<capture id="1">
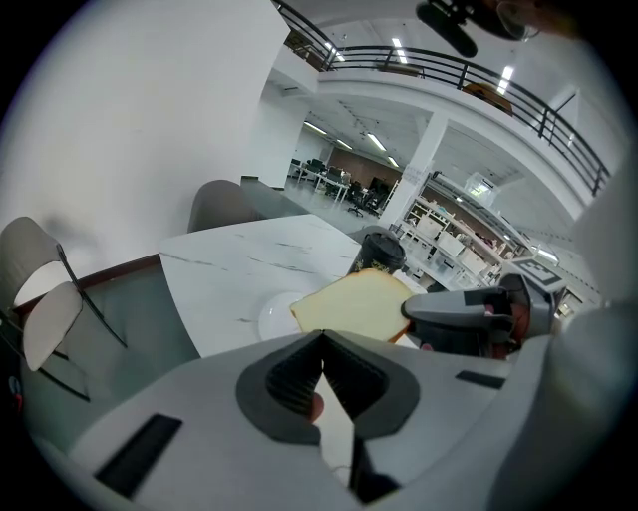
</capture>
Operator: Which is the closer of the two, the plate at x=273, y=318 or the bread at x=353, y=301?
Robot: The bread
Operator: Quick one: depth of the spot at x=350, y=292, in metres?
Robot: 0.171 m
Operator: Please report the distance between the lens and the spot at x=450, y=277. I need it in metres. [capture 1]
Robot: 1.857 m
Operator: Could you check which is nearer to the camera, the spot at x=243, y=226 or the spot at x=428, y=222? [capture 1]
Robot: The spot at x=243, y=226
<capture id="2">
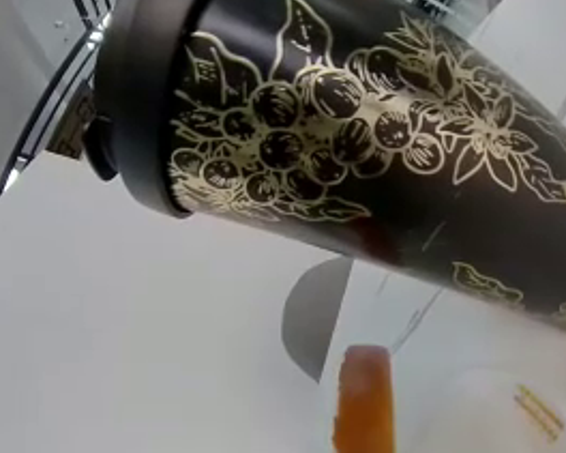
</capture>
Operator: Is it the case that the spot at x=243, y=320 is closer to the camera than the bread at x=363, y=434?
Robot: No
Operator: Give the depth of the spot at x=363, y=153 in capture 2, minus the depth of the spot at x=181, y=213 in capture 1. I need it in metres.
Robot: -0.820 m
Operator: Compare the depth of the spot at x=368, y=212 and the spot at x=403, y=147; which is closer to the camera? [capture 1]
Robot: The spot at x=403, y=147
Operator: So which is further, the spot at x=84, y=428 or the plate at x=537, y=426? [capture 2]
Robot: The spot at x=84, y=428
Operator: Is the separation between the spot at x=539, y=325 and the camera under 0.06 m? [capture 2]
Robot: No
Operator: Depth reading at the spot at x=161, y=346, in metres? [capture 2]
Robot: 1.192 m
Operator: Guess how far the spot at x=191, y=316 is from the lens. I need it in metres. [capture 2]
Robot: 1.244 m
